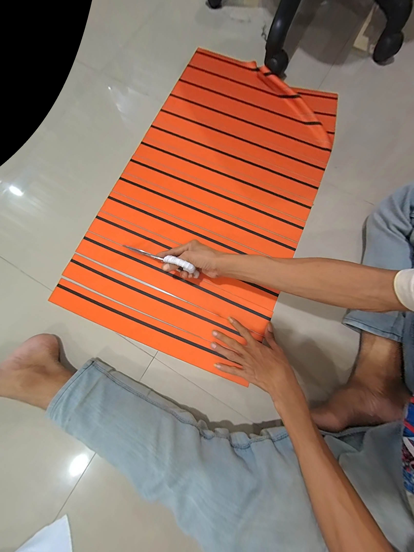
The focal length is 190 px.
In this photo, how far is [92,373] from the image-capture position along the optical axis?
1.218ft

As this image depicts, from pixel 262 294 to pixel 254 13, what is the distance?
0.868 metres

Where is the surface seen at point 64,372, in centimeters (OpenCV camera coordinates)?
(-29.0, 19.7, 38.0)

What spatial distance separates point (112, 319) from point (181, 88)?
0.666 metres

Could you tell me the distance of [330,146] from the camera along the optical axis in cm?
50.7

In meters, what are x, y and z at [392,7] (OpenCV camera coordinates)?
(0.469, -0.678, 0.473)

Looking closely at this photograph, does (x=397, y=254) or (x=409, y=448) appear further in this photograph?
(x=397, y=254)

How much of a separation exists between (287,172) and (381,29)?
1.549 feet

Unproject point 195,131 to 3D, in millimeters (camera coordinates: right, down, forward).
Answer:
(-33, -399, 517)

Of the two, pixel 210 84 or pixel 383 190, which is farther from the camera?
pixel 210 84

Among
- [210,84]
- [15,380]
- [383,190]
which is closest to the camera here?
[15,380]

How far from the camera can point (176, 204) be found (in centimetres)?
48.3

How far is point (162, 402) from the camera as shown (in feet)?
1.195

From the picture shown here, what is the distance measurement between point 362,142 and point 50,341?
945mm

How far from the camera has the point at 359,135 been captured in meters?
0.541

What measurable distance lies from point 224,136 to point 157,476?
0.729m

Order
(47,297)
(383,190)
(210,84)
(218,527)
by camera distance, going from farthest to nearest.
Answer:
(210,84) → (383,190) → (47,297) → (218,527)

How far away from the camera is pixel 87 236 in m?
0.470

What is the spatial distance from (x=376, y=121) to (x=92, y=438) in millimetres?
1010

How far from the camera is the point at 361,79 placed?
0.558 metres

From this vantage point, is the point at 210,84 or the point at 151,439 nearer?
the point at 151,439

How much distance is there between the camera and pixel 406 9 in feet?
1.545

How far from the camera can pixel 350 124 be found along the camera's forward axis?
0.543 meters
